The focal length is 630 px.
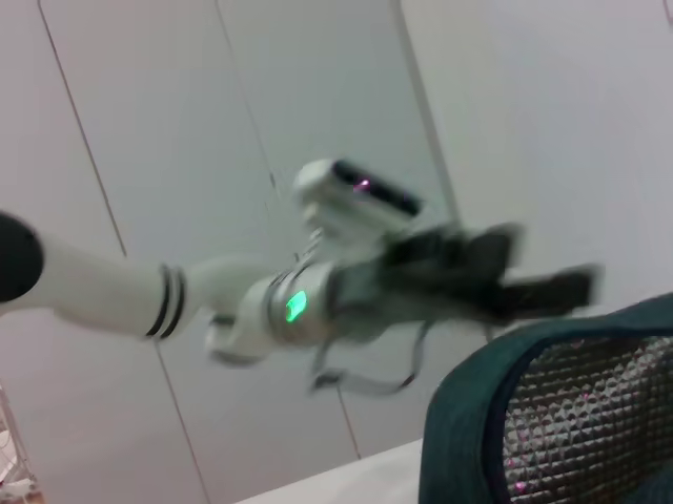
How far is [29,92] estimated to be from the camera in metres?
1.519

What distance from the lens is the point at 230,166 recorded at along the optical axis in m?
1.539

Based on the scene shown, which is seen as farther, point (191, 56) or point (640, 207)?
point (191, 56)

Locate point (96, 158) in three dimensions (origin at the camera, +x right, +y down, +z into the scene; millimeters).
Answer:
(-590, -230, 1531)

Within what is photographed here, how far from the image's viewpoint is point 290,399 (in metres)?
1.524

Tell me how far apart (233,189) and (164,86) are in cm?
29.4

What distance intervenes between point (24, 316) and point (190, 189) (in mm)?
477

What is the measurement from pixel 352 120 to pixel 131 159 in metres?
0.537

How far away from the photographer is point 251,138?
1.538m

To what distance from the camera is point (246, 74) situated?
153.3 centimetres

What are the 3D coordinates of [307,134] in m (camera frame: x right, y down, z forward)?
(-0.086, -0.289, 1.535)

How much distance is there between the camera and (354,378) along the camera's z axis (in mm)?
1521

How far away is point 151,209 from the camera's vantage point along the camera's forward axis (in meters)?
1.534

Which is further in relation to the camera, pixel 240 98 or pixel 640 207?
pixel 240 98

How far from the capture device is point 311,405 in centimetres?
152.6

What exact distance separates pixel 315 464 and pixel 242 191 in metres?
0.681

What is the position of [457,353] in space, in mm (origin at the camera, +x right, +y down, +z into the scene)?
(271, 234, 1504)

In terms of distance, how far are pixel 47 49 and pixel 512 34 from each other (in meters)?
1.123

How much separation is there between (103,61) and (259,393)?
0.873m

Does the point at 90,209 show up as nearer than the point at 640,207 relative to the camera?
No

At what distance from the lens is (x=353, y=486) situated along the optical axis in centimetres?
64.2
